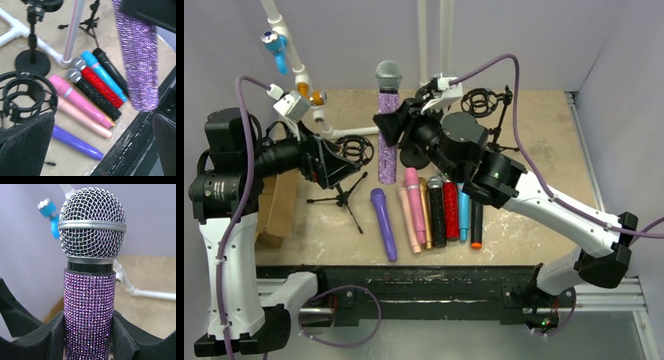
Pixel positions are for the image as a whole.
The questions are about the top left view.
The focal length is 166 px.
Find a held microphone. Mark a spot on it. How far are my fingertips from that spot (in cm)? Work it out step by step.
Where the fingertips would meet: at (102, 116), depth ≈ 14.8 cm
Held microphone: at (137, 57), depth ≈ 17.3 cm
Forward = object depth - fingertip depth = 17.3 - 14.8 = 2.5 cm
Right of the fingertips ≈ 3.5 cm
Down from the fingertips ≈ -5.7 cm
Distance = sqrt(forward^2 + right^2 + down^2) = sqrt(2.5^2 + 3.5^2 + (-5.7)^2) = 7.1 cm
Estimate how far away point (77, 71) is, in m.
0.556
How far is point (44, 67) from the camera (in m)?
0.551
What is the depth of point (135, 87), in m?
0.198
